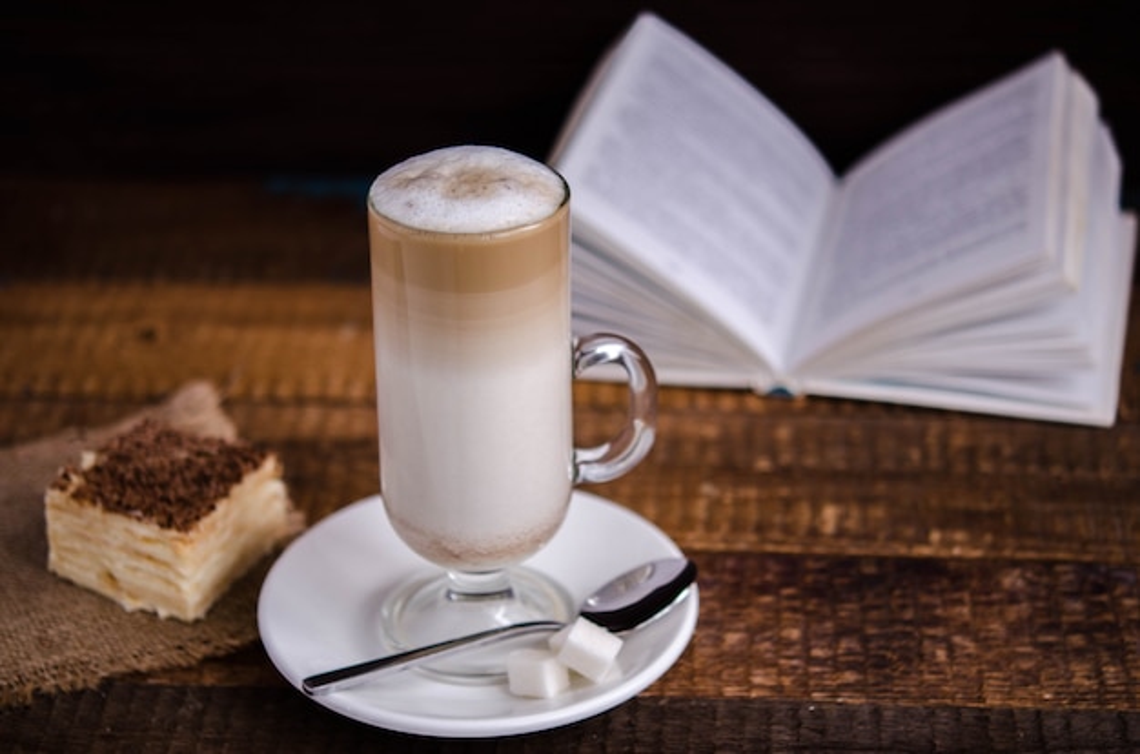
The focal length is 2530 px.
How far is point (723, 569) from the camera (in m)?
0.88
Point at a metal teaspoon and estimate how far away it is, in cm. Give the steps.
Pixel: (600, 609)
Edge pixels: (305, 689), (694, 576)
Size in pixels = √((694 - 305)² + (689 - 576)²) = 405 px
Actual size ≈ 13.1 cm
Distance from the camera = focal length · actual size / size in pixels = 2530 · 13.1 / 405 = 81.8 cm
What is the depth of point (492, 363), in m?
0.77
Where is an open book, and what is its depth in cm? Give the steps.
Pixel: (858, 244)
Edge pixels: (552, 163), (1126, 288)
Size in pixels = √((1126 - 552)² + (288 - 163)²) = 587 px
Actual size ≈ 23.6 cm
Distance from the camera = focal length · actual size / size in pixels = 2530 · 23.6 / 587 = 101.7 cm
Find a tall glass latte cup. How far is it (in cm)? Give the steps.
Pixel: (481, 387)
Edge pixels: (478, 146), (488, 674)
Size in pixels = √((488 - 478)² + (674 - 146)²) = 528 px
Actual size ≈ 16.2 cm
Distance from the camera = focal length · actual size / size in pixels = 2530 · 16.2 / 528 = 77.6 cm
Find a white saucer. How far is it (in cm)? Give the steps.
Pixel: (421, 703)
Edge pixels: (257, 620), (694, 620)
Size in pixels = 694 - 257 = 437 px
Actual size ≈ 14.1 cm
Distance from the camera = focal length · actual size / size in pixels = 2530 · 14.1 / 437 = 81.6 cm
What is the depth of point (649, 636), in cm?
80.4
